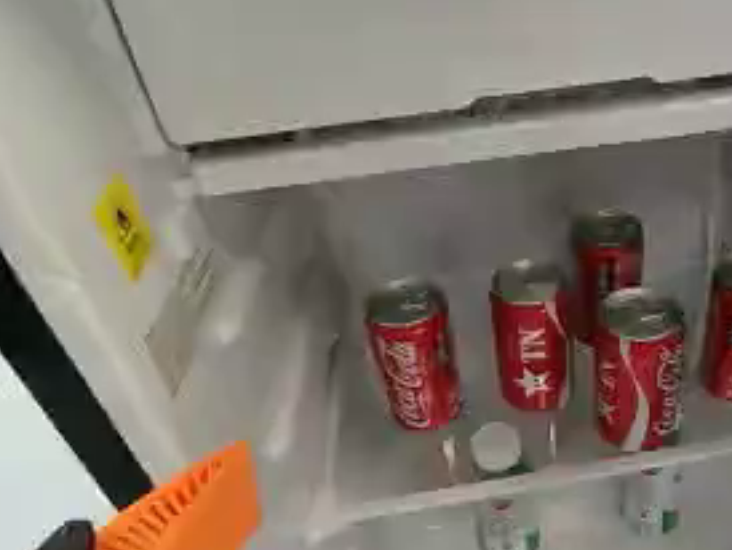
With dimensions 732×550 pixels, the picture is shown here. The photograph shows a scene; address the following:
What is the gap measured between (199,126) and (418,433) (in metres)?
0.319

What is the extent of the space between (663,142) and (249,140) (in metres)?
0.408

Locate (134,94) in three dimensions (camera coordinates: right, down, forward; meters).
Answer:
(-0.086, -0.069, 0.279)

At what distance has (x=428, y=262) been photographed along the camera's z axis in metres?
0.631

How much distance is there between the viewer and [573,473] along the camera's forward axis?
41.0cm

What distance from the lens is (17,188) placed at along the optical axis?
22.0 cm

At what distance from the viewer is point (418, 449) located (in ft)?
1.641

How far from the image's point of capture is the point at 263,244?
1.384ft

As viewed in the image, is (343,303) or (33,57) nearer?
(33,57)

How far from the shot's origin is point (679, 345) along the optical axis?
364 millimetres

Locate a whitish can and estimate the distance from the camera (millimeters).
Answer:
(508,521), 522 millimeters

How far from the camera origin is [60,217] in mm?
234

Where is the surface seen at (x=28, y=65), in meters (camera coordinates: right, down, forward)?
(-0.101, -0.063, 0.229)

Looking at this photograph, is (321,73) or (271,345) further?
(271,345)

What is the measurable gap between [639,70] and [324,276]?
357mm

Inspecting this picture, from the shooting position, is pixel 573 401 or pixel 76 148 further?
pixel 573 401

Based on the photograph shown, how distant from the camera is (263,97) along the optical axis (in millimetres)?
277

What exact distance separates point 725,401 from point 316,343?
32.4 cm
